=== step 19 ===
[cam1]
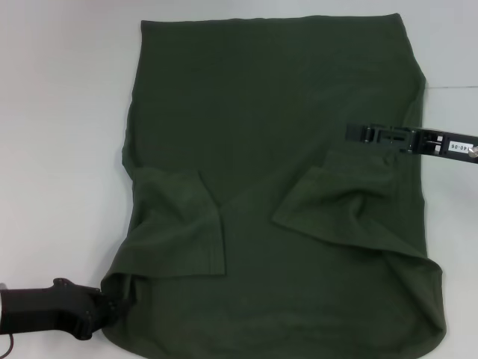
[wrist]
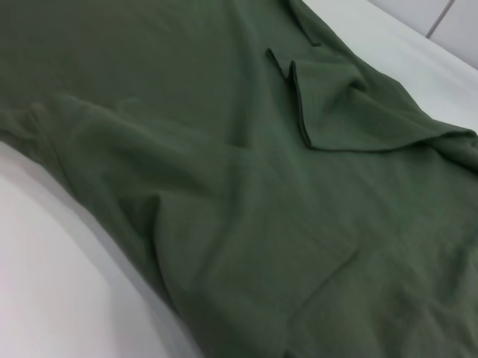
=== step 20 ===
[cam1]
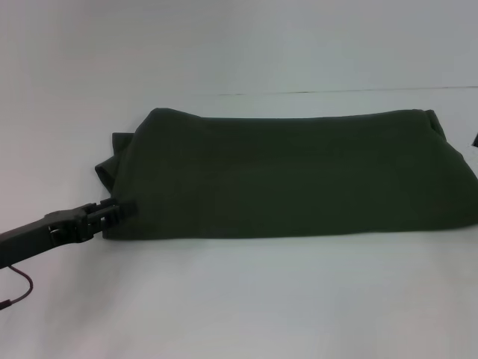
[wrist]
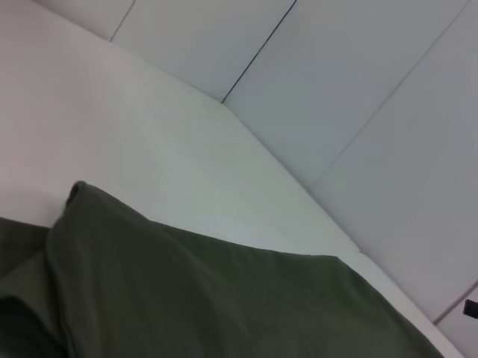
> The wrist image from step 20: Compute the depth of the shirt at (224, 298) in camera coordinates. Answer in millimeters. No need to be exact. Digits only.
373
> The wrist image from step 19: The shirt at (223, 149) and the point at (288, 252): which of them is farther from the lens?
shirt at (223, 149)
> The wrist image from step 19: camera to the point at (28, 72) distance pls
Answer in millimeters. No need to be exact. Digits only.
304
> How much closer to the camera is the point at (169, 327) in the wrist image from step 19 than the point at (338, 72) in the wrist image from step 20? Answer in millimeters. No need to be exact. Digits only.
900
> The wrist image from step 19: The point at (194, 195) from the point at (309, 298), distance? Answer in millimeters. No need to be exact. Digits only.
85
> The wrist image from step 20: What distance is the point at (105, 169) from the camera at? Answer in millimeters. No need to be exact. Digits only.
480
